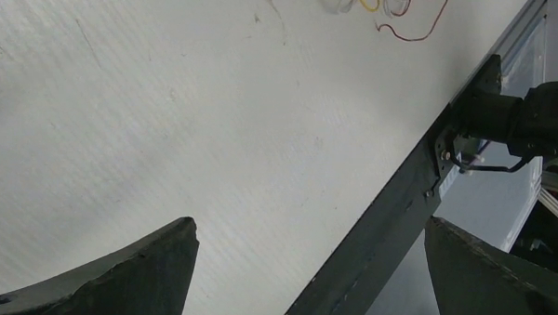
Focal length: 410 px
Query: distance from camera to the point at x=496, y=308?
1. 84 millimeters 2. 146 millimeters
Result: 1.
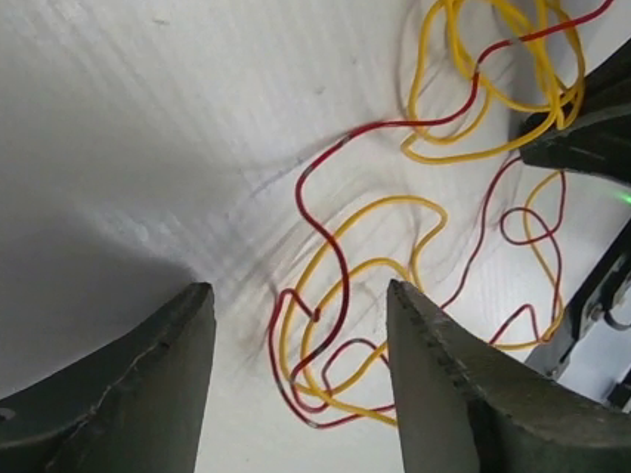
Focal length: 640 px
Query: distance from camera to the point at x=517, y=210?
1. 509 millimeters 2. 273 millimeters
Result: 2.
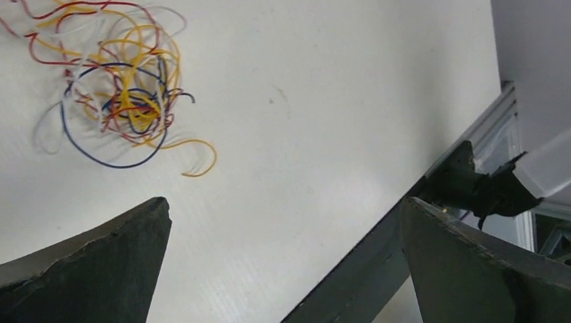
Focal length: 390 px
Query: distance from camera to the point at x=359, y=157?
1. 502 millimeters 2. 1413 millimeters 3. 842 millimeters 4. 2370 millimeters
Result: 1.
